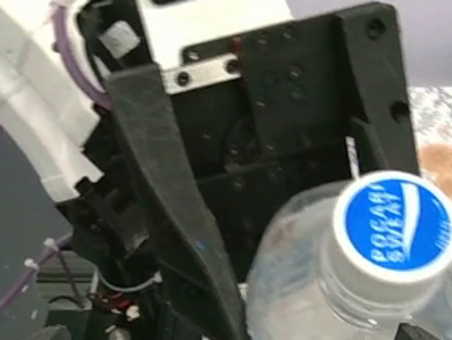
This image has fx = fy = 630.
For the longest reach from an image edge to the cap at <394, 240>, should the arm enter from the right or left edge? Left.
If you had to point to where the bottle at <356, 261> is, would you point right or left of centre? Right.
